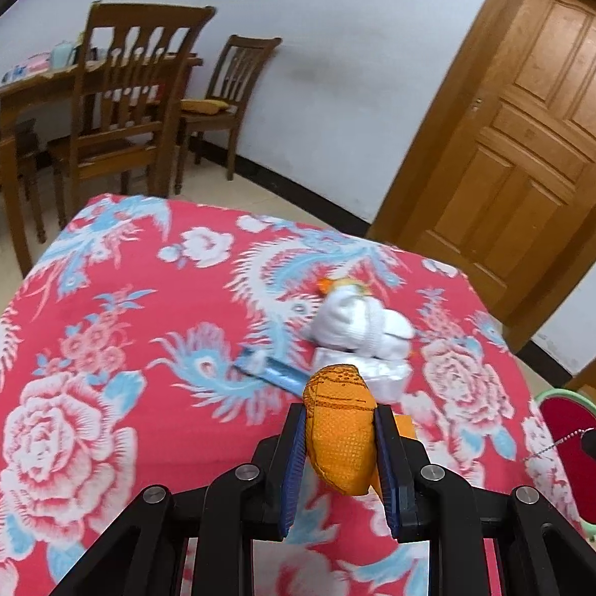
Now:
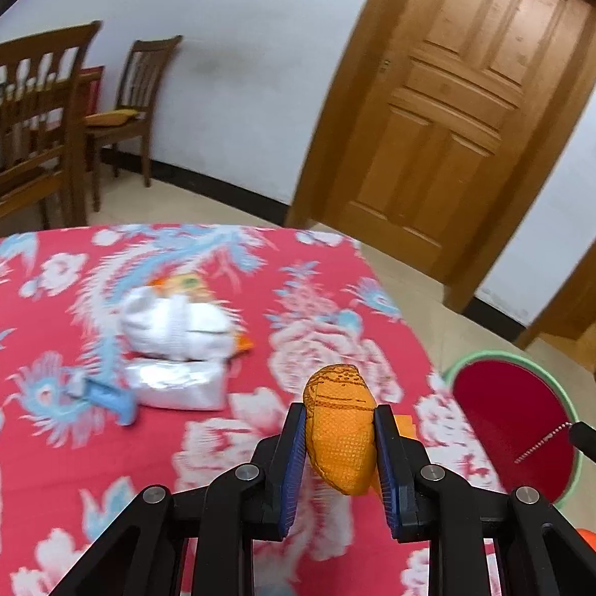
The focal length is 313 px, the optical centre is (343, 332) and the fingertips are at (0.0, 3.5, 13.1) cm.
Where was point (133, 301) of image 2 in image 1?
[344, 296]
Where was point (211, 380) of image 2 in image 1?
[401, 378]
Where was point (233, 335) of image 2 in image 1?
[409, 343]
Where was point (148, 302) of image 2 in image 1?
[352, 299]
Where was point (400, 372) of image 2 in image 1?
[511, 394]
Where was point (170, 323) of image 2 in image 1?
[368, 322]
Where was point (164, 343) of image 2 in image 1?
[361, 339]
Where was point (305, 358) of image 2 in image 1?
[448, 372]
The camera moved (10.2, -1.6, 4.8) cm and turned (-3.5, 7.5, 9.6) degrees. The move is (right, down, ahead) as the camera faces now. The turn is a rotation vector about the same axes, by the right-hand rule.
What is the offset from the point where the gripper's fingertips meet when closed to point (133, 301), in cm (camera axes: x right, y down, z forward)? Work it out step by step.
Match in image 1: (344, 296)
Lens distortion: too large to triangulate
Depth by eye: about 16.7 cm
Right of the camera: about -13.4 cm
Down from the camera: about -2.0 cm
Offset = (right, down, depth) - fingertips = (-13.4, -2.0, 16.7) - (0.0, 3.5, 13.1) = (-13.4, -5.5, 3.6) cm
Would the fingertips close on that exact spot? no
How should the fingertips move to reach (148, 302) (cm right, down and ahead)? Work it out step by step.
Match in image 1: (352, 299)
Lens distortion: too large to triangulate
Depth by eye: about 18.0 cm
Right of the camera: about -13.1 cm
Down from the camera: about -2.0 cm
Offset = (right, down, depth) - fingertips = (-13.1, -2.0, 18.0) - (0.0, 3.5, 13.1) = (-13.1, -5.5, 4.9) cm
Would the fingertips close on that exact spot? no
